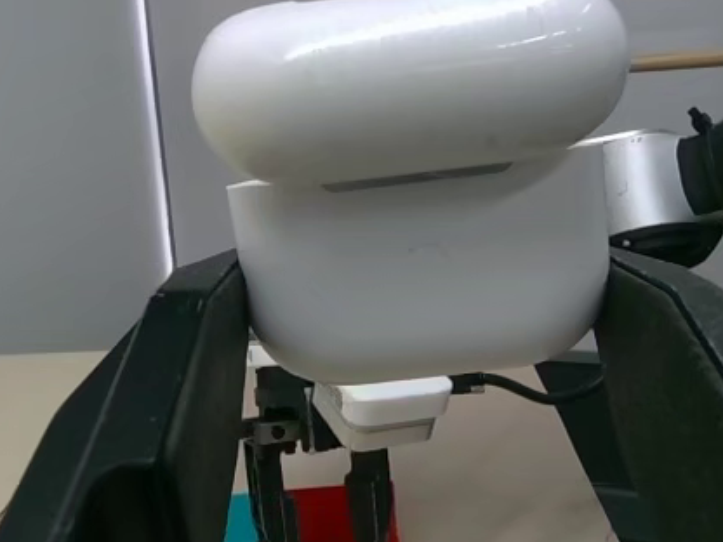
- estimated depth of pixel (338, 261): 9 centimetres
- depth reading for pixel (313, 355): 9 centimetres
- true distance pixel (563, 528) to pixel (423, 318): 32 centimetres
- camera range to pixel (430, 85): 7 centimetres
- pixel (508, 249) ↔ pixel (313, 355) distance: 3 centimetres
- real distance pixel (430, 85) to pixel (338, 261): 3 centimetres
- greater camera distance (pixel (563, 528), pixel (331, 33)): Pixel (563, 528)
